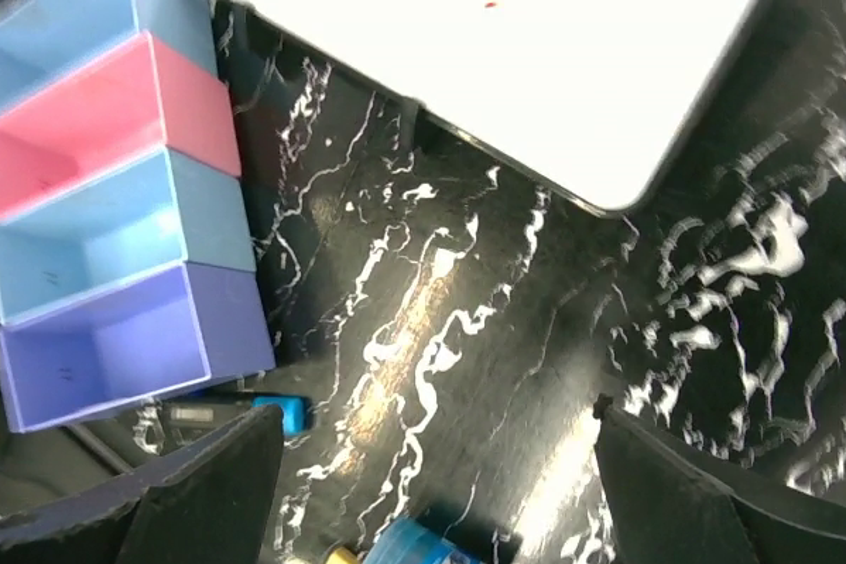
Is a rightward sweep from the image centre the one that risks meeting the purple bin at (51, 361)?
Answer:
no
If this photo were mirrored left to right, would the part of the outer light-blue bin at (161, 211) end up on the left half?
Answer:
no
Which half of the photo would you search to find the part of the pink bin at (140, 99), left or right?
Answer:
left
